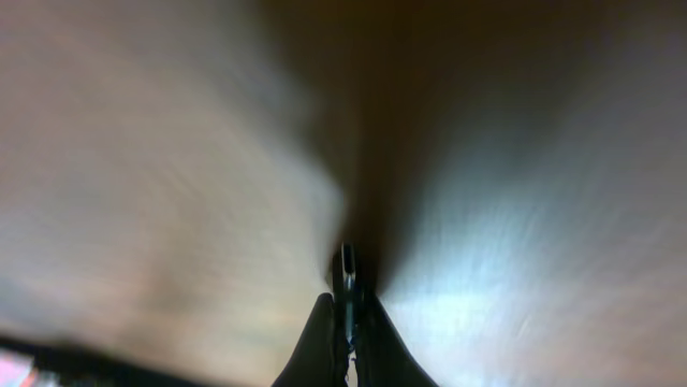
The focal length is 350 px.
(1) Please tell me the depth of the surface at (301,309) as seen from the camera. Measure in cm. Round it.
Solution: 12
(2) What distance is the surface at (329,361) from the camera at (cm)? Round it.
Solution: 6
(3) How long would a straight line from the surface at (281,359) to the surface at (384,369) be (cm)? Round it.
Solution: 13
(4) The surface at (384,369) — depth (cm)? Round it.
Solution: 6
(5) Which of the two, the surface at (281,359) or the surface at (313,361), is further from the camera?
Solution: surface at (281,359)
